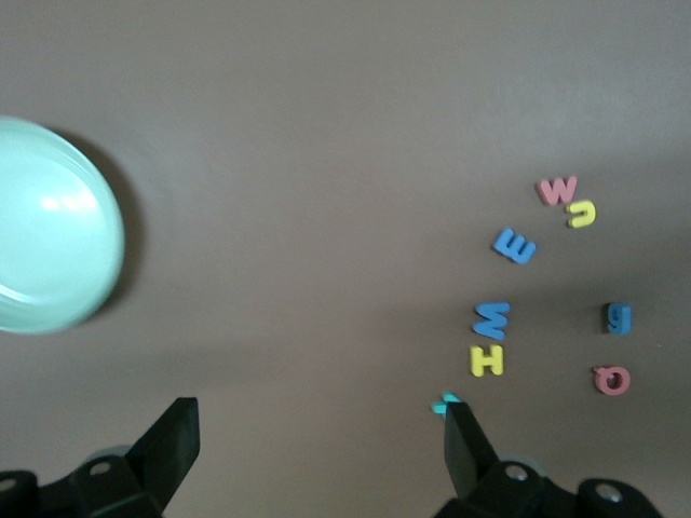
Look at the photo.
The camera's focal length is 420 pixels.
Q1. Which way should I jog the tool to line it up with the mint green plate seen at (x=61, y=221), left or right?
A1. In this image, the mint green plate sits on the gripper's left.

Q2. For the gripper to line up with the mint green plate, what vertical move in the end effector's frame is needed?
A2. The vertical component of the mint green plate's offset from the gripper axis, in the wrist image, is 8.2 cm up.

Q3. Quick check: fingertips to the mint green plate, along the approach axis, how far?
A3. Along the gripper's pointing direction, the mint green plate lies ahead of the fingertips by 25.1 cm.

